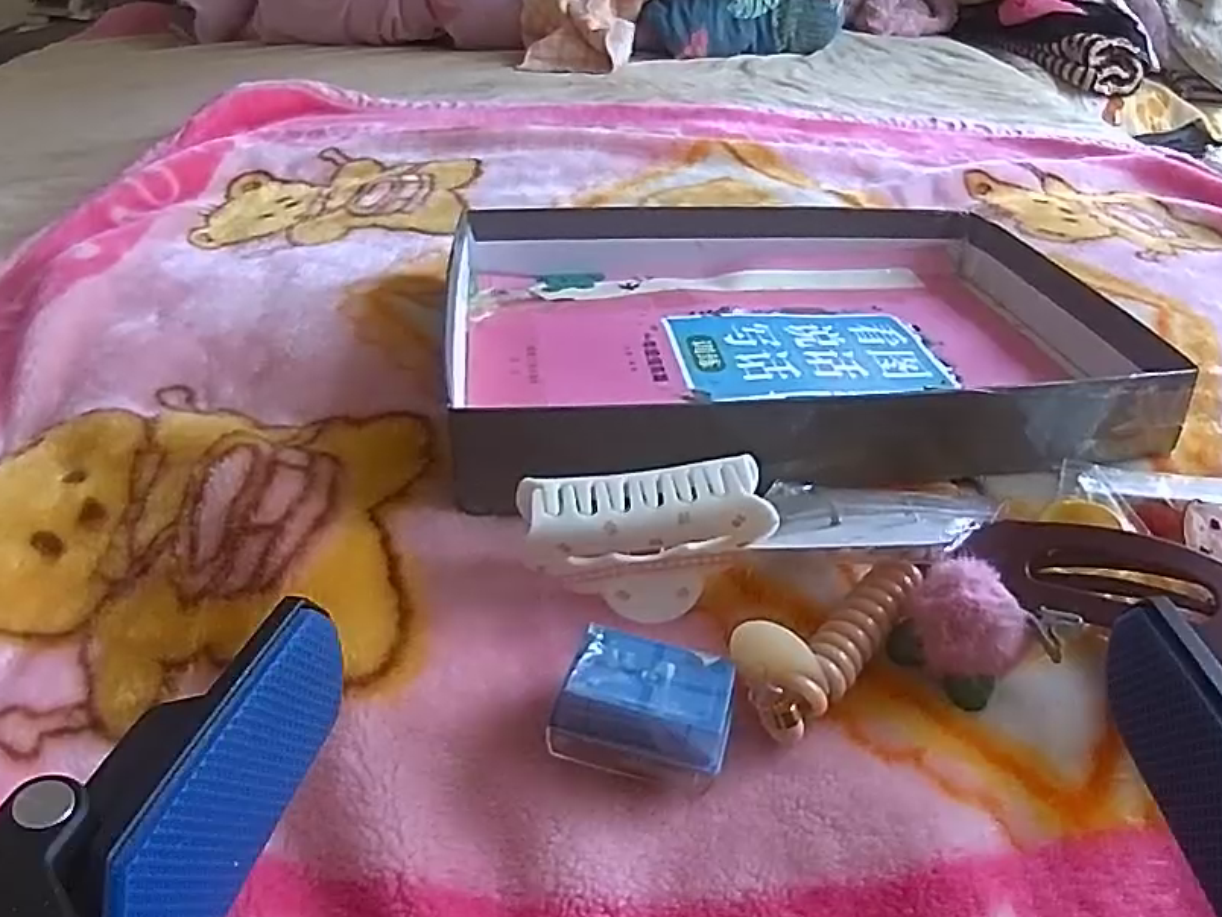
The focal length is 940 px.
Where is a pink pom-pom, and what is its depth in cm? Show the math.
Position in the image: (976, 631)
Opposite edges: (923, 652), (1010, 590)
Apparent size = √((1010 − 923)² + (652 − 590)²) = 107 px
True size ≈ 3.0 cm
Distance from the camera = focal length × true size ÷ apparent size = 940 × 3.0 ÷ 107 = 26.4 cm
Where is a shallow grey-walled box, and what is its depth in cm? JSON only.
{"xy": [1128, 391], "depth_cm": 35.2}
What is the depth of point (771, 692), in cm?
23.7
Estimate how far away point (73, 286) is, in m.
0.427
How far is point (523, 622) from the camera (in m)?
0.265
